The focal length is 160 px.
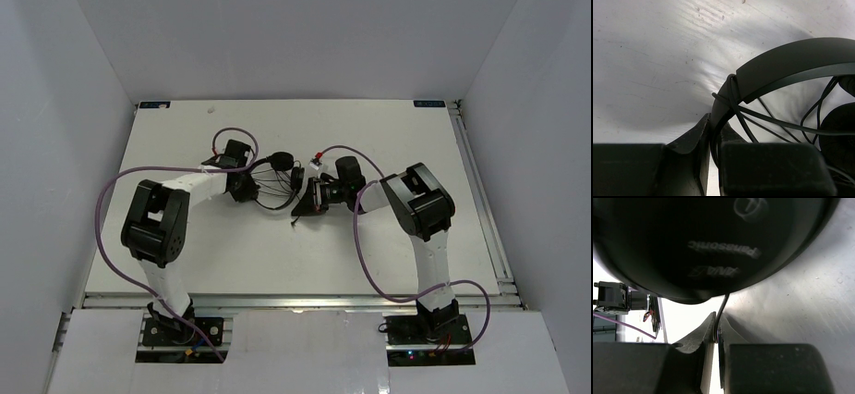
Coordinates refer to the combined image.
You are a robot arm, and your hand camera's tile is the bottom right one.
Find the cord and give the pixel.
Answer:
[723, 305]

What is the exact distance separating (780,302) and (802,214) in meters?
0.049

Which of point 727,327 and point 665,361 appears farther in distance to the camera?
point 727,327

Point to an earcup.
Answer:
(715, 247)

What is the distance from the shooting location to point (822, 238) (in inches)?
2.94

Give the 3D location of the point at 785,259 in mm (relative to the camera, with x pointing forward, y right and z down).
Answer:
(82, 31, -20)

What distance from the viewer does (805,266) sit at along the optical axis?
82 mm

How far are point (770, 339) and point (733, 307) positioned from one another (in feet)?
0.148

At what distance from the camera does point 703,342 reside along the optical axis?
0.080 m

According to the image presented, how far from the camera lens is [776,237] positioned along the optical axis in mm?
68

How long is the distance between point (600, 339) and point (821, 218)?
263.2cm

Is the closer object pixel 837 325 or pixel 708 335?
pixel 837 325

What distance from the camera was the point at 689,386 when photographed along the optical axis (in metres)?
0.059

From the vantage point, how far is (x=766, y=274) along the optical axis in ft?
0.284

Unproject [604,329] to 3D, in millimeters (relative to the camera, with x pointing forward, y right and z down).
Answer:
(2134, -1609, 422)

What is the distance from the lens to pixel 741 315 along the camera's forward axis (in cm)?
12.7

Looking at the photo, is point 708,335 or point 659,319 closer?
point 708,335

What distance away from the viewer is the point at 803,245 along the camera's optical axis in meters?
0.078

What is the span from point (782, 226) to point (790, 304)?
0.043 m
